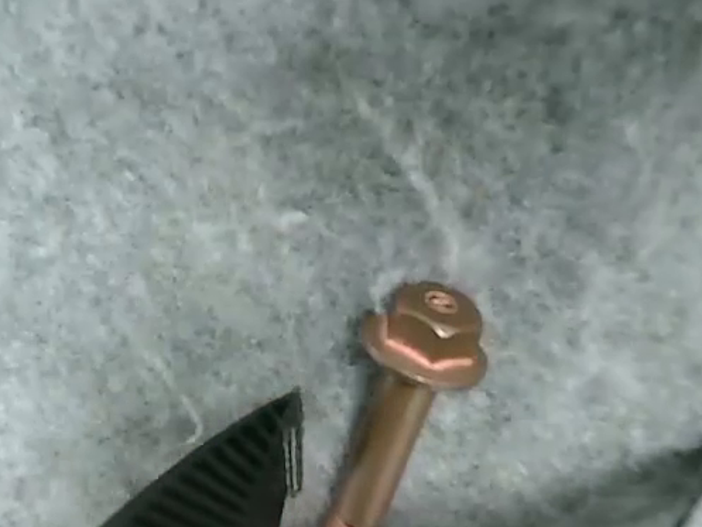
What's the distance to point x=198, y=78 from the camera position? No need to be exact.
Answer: 0.11 m.
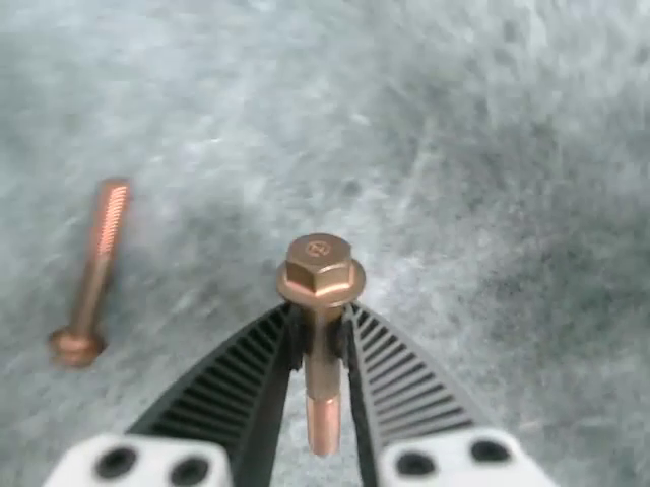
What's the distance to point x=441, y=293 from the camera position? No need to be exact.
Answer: 0.15 m.
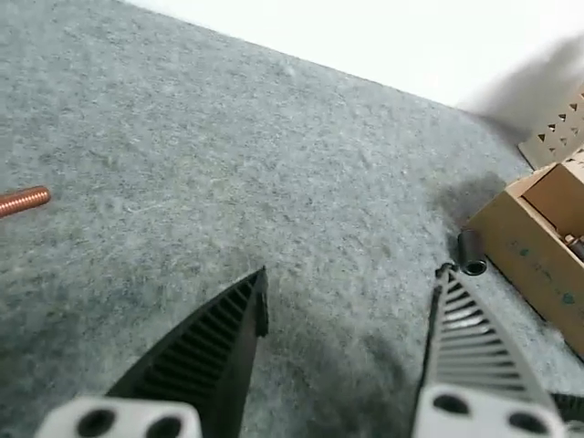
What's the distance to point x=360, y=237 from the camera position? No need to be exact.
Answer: 0.29 m.
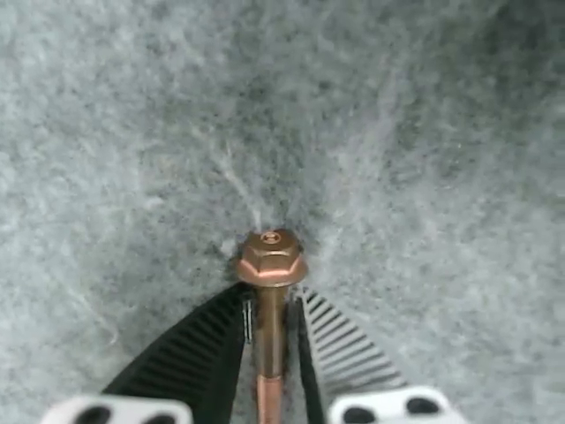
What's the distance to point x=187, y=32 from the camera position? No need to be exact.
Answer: 0.08 m.
